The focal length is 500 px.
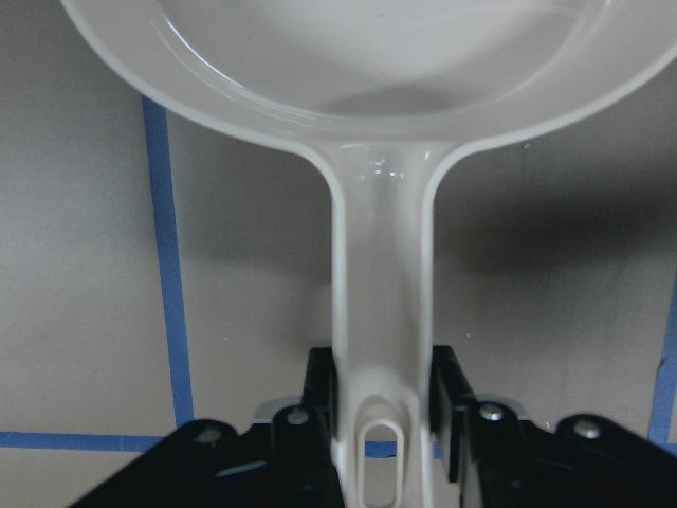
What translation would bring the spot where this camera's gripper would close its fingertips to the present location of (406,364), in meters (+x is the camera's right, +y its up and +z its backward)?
(0.007, 0.004, 0.005)

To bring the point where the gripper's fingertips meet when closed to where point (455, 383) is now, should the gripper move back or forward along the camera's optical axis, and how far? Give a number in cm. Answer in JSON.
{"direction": "back", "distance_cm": 3.1}

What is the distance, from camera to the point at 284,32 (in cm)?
19.4

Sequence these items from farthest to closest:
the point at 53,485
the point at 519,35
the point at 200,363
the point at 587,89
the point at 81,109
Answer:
the point at 53,485 > the point at 200,363 > the point at 81,109 > the point at 519,35 > the point at 587,89

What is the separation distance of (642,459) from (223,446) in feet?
0.268

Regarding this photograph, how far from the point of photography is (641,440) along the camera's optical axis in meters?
0.099

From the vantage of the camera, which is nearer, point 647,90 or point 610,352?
point 647,90

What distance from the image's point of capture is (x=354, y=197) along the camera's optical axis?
156mm

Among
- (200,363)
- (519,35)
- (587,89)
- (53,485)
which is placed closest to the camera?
(587,89)

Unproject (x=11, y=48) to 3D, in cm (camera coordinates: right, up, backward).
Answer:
(-14.2, 8.7, -20.8)

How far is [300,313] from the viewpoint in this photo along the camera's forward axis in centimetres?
23.3

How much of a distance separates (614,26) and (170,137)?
182 mm

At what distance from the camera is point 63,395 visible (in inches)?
9.79

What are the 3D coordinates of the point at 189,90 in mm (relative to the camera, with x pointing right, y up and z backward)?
(-55, 56, -172)

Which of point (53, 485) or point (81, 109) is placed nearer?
point (81, 109)

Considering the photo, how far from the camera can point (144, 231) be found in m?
0.226

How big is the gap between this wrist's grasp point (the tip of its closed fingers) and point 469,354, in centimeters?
9.0

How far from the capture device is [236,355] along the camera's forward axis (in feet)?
0.786

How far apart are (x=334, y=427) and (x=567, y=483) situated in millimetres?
70

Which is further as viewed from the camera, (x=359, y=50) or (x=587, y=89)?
(x=359, y=50)

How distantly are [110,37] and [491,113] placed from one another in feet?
0.455

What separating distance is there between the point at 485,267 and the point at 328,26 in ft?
0.400

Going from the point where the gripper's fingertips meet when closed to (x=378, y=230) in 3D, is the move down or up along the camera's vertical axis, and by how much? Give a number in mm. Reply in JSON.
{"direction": "up", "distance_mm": 46}

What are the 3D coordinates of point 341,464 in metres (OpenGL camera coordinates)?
(-0.002, -0.064, -0.150)

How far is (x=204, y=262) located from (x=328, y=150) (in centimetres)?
10.3

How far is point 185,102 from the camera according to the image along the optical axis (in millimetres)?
158

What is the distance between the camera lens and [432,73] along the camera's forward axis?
0.646 ft
